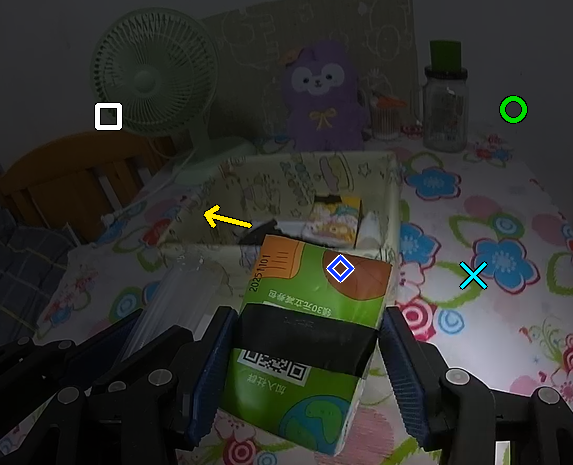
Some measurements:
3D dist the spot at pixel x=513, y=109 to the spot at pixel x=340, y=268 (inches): 26
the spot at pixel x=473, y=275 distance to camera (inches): 11
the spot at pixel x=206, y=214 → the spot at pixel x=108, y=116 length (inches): 12
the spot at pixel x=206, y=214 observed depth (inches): 13
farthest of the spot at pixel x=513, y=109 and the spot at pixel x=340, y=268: spot at pixel x=513, y=109
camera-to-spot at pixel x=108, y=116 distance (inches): 18
